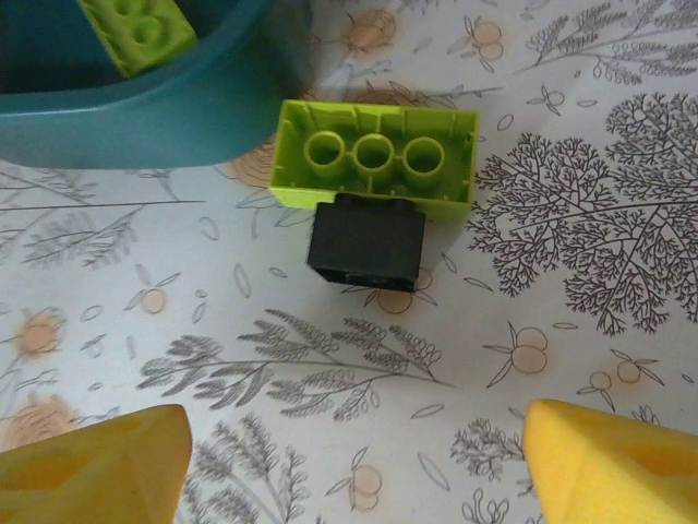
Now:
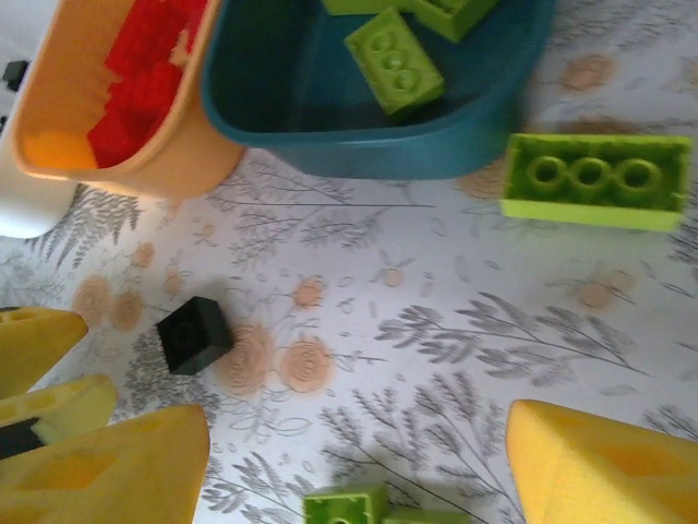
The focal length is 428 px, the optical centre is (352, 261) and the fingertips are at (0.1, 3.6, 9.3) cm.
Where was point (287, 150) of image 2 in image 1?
out of view
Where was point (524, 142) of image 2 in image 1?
[297, 111]
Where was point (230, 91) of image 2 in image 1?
out of view
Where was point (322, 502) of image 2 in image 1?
out of view
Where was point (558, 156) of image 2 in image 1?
[337, 131]
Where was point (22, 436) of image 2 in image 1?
out of view
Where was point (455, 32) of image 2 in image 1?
out of view
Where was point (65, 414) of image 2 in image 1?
out of view
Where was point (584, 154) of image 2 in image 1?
[367, 129]
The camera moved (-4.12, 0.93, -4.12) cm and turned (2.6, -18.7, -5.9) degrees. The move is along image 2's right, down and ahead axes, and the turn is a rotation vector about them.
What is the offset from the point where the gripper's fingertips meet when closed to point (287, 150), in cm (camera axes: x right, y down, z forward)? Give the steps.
Same point in image 1: out of view, so can't triangulate
Depth ≈ 19.2 cm
Right of the camera = (x − centre x) × depth / focal length = (287 − 352) × 19.2 / 428 = -2.9 cm
Down from the camera = (y − centre y) × depth / focal length = (150 − 261) × 19.2 / 428 = -5.0 cm
From the fingertips = (right, down, depth) − fingertips = (-2.9, -5.0, 19.2) − (0.1, 3.6, 9.3) = (-3.0, -8.6, 9.9) cm
If I closed now, would that point be between the fingertips? no
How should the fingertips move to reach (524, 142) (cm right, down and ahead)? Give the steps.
Same point in image 1: (297, 111)
Lens distortion: small
Corrected for the turn = (297, 111) rotated by (-2.6, 18.7, 5.9) degrees = (453, 133)
Parallax in x = 453 − 524 = -71 px
Pixels from centre = 453 − 352 = 101 px
Depth = (focal length × move right − pixels from centre × move ahead) / parallax = (428 × (-4.12) − 101 × (-4.12)) / (-71) = (-1763.36 − (-416.12)) / (-71) = -1347.24 / (-71) = 19.0 cm
Right of the camera = (x − centre x) × depth / focal length = (524 − 352) × 19.0 / 428 = 7.6 cm
Down from the camera = (y − centre y) × depth / focal length = (142 − 261) × 19.0 / 428 = -5.3 cm
From the fingertips = (right, down, depth) − fingertips = (7.6, -5.3, 19.0) − (0.1, 3.6, 9.3) = (7.5, -8.9, 9.7) cm
If I closed now, would that point be between the fingertips? no
